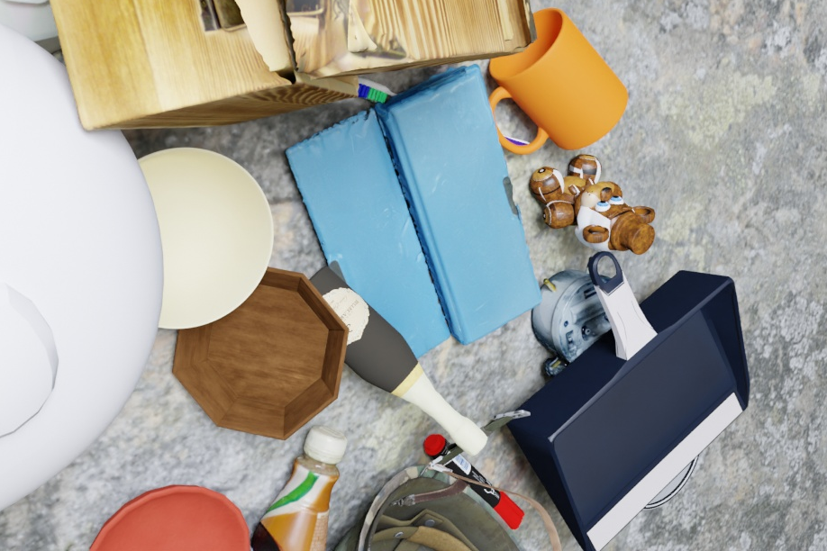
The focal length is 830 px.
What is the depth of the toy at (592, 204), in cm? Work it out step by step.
Edge pixels: (544, 166), (641, 254)
Real span ≈ 11.6 cm
Span in the image = sqrt((641 - 544)^2 + (254 - 166)^2) = 131 px
Distance from the camera = focal length * real span / span in the image = 830 * 11.6 / 131 = 73.5 cm
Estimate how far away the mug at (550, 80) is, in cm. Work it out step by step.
Edge pixels: (558, 8), (559, 147)
Real span ≈ 11.8 cm
Span in the image = sqrt((559 - 558)^2 + (147 - 8)^2) = 139 px
Distance from the camera = focal length * real span / span in the image = 830 * 11.8 / 139 = 70.5 cm
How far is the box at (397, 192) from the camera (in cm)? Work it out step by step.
Edge pixels: (379, 105), (473, 343)
Real span ≈ 21.2 cm
Span in the image = sqrt((473 - 379)^2 + (343 - 105)^2) = 256 px
Distance from the camera = focal length * real span / span in the image = 830 * 21.2 / 256 = 68.7 cm
